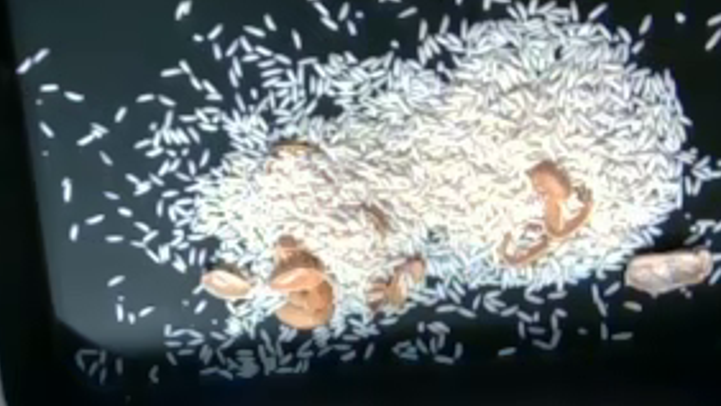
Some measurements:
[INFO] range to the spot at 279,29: 28.8 centimetres.
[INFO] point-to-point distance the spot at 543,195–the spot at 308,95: 8.7 centimetres.
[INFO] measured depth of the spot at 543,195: 30.5 centimetres.
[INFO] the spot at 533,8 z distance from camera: 29.6 centimetres.
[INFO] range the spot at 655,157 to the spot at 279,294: 13.5 centimetres.
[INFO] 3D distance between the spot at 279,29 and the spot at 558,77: 9.4 centimetres.
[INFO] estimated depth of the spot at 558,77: 30.0 centimetres.
